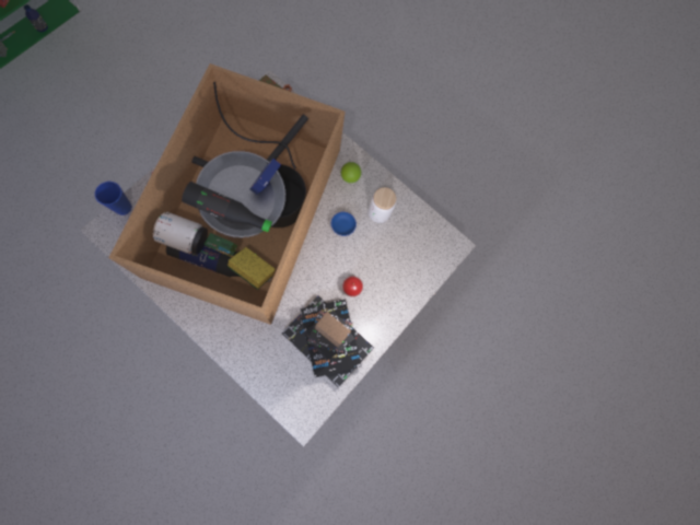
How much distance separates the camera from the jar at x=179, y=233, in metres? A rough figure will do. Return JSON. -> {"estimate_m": 1.2}
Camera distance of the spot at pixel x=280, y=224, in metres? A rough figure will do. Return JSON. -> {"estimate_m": 1.3}
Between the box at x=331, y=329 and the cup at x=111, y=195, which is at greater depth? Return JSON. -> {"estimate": "cup"}
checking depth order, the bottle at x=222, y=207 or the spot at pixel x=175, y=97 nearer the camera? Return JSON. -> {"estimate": "bottle at x=222, y=207"}
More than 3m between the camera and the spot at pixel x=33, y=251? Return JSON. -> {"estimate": false}
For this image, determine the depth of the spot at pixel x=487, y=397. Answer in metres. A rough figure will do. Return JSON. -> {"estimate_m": 2.1}
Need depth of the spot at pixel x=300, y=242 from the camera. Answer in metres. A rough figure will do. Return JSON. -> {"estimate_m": 1.3}
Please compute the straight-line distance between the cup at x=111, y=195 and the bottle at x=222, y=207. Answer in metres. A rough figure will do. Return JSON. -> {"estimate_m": 0.4}
